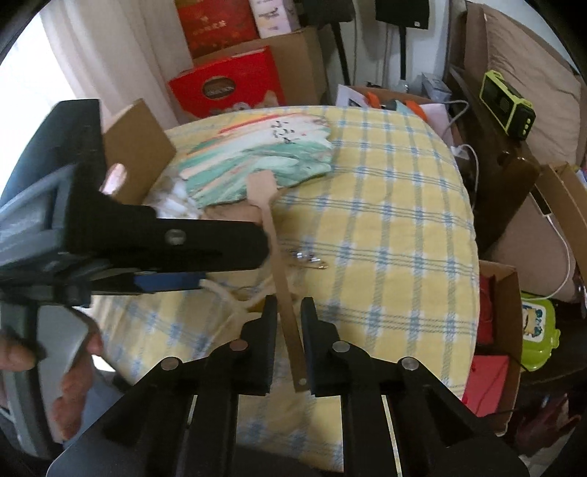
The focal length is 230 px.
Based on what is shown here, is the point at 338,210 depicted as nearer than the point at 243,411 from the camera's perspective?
No

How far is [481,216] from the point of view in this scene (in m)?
0.335

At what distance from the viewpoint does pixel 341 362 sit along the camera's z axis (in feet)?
0.233

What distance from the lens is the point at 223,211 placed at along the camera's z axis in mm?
188

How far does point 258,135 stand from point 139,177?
17.3 cm

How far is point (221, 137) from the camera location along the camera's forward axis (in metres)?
0.284

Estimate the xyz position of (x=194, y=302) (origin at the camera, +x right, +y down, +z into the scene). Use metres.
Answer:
(-0.078, 0.048, 0.170)

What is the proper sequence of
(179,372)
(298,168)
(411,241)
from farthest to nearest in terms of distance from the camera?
(298,168)
(411,241)
(179,372)

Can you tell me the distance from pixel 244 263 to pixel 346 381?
2.36 inches

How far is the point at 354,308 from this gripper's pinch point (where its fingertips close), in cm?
4.8

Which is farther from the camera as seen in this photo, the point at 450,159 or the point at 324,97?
the point at 324,97

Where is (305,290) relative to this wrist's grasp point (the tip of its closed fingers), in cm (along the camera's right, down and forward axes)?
(1.1, -0.3, 3.0)

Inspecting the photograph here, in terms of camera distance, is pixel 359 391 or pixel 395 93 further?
pixel 395 93

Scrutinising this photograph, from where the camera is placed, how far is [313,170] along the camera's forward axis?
0.695ft

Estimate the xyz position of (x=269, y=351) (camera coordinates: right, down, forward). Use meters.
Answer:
(-0.007, 0.041, 0.078)

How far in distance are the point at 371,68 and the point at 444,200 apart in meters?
0.926

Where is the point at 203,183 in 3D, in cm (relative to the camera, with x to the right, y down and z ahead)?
(-8.5, -6.0, 21.0)

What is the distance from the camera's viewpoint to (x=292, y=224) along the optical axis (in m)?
0.190

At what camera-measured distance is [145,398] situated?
0.158 ft

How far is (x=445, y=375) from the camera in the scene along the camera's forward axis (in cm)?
10.5

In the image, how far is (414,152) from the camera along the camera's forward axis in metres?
0.211

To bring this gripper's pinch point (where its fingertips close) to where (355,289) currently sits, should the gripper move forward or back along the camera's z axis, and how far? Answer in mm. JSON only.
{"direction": "forward", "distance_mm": 23}

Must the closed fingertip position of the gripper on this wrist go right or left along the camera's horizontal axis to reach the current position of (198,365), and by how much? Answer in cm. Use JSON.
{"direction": "left", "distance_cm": 3.4}

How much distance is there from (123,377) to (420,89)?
1.214 meters

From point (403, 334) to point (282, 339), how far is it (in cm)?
8.2

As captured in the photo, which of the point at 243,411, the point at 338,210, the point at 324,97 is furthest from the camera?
the point at 324,97
